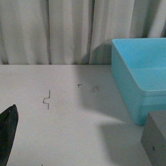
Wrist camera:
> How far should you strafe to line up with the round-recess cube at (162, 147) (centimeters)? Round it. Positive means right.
+13
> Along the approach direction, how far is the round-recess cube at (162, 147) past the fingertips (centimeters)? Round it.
13
